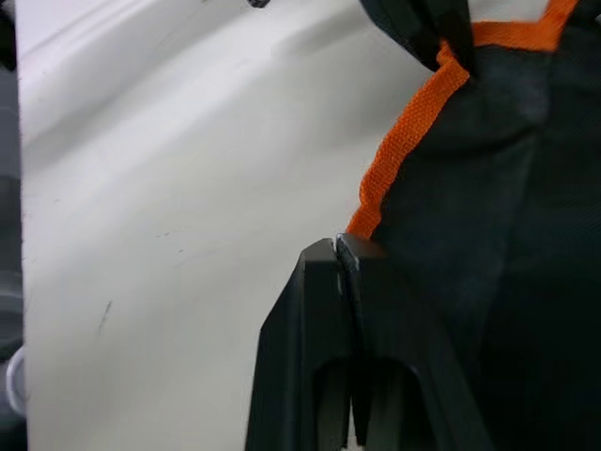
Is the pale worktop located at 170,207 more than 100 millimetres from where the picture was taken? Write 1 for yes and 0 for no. 1
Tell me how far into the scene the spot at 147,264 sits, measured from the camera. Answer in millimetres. Maybe 164 millimetres.
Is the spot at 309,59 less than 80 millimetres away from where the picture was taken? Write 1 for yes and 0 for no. 0
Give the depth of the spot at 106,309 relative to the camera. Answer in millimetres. The camera is 160 millimetres from the spot at 106,309.
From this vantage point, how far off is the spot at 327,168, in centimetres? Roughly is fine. About 15 centimetres from the camera.
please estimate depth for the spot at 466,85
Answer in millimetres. Approximately 134 millimetres.
